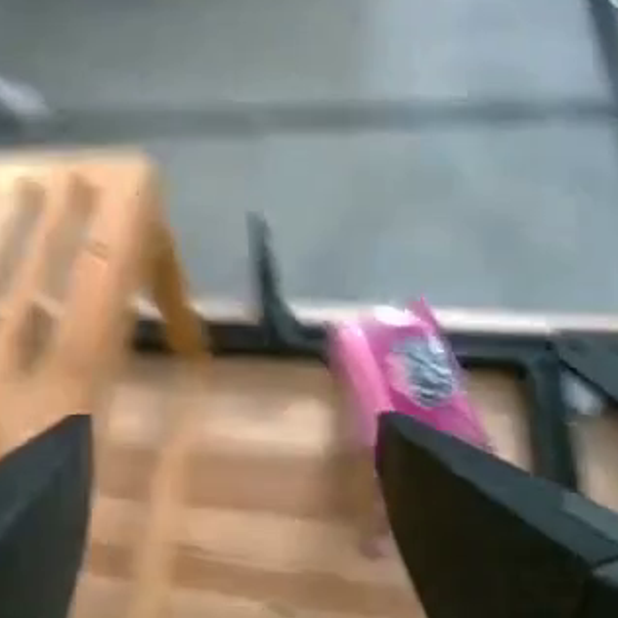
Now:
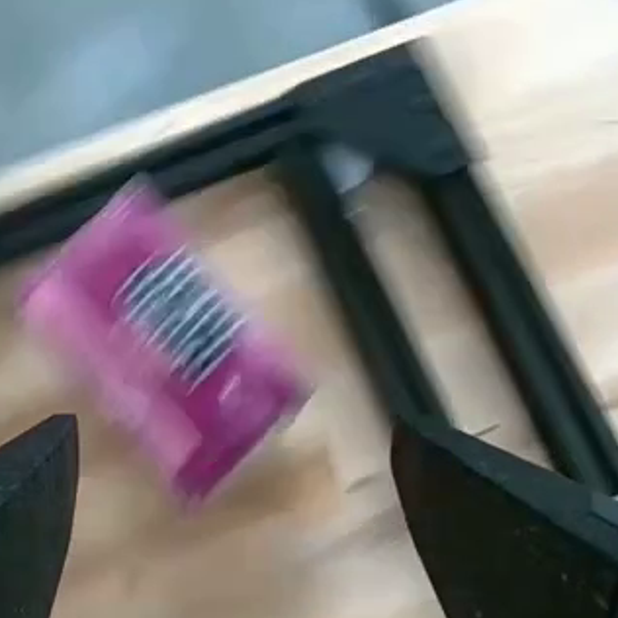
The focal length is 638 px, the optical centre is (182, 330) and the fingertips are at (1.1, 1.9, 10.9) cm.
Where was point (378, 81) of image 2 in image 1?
out of view
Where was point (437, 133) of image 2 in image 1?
out of view
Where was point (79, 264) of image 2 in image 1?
[376, 331]
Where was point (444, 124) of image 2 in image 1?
out of view
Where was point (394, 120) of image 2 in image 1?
out of view
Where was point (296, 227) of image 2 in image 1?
[517, 426]
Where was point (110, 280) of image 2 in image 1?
[390, 345]
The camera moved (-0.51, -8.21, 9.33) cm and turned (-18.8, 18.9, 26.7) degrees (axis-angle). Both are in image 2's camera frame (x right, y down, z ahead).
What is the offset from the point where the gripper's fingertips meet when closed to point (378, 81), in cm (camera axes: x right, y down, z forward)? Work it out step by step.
Same point in image 1: out of view, so can't triangulate
Depth ≈ 28.1 cm
Right of the camera = (x - centre x) × depth / focal length = (378 - 182) × 28.1 / 638 = 8.6 cm
Down from the camera = (y - centre y) × depth / focal length = (81 - 330) × 28.1 / 638 = -11.0 cm
Offset = (right, down, depth) - fingertips = (8.6, -11.0, 28.1) - (1.1, 1.9, 10.9) = (7.5, -12.9, 17.2) cm
Between the fingers? no
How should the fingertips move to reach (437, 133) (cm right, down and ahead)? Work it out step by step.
Same point in image 1: out of view, so can't triangulate
Depth ≈ 27.2 cm
Right of the camera = (x - centre x) × depth / focal length = (437 - 182) × 27.2 / 638 = 10.9 cm
Down from the camera = (y - centre y) × depth / focal length = (133 - 330) × 27.2 / 638 = -8.4 cm
Offset = (right, down, depth) - fingertips = (10.9, -8.4, 27.2) - (1.1, 1.9, 10.9) = (9.8, -10.3, 16.3) cm
Between the fingers? no
